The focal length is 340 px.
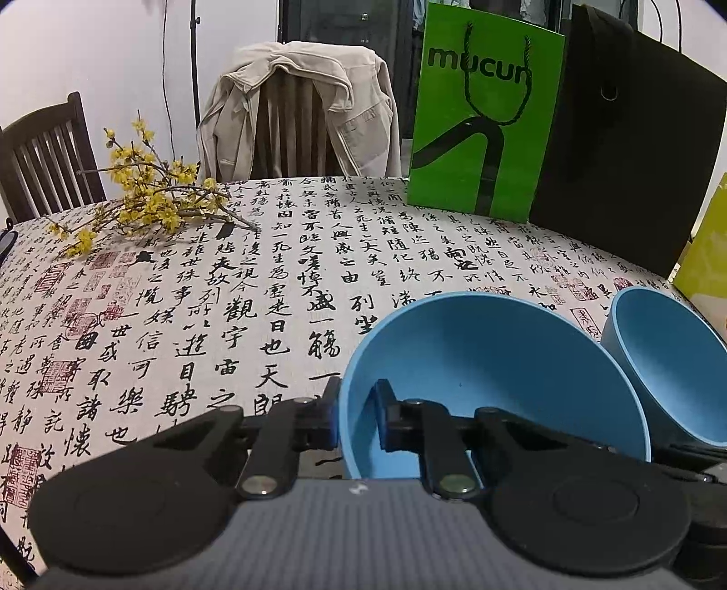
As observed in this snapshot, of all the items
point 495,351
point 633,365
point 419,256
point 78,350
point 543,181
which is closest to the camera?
point 633,365

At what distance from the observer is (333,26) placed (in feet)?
4.522

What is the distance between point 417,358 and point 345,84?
0.980 metres

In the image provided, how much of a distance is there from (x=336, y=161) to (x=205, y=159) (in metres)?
0.445

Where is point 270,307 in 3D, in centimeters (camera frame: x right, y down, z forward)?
(-7.5, 0.4, 27.8)

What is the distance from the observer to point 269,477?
61mm

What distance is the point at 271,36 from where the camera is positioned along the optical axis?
127.6 cm

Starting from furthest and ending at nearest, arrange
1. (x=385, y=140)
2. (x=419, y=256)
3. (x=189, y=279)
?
1. (x=385, y=140)
2. (x=419, y=256)
3. (x=189, y=279)

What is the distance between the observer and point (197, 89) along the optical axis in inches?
47.66

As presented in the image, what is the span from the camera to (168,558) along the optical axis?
1.35 inches

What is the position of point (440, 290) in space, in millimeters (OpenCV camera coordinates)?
(74, -11, 309)

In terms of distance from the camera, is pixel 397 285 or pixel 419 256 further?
pixel 419 256

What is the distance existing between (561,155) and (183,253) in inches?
18.93

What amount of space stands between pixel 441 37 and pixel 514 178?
0.208 metres

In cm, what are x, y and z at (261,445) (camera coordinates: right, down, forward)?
(-2.4, 3.4, 7.4)

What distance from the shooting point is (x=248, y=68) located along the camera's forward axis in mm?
820

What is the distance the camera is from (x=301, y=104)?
0.957m

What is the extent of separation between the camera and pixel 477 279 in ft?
1.067

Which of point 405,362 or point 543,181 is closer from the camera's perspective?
point 405,362

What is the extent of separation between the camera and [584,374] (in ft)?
0.526

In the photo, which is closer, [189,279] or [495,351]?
[495,351]

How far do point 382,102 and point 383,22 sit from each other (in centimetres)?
97.5

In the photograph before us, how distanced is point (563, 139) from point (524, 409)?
0.360 metres
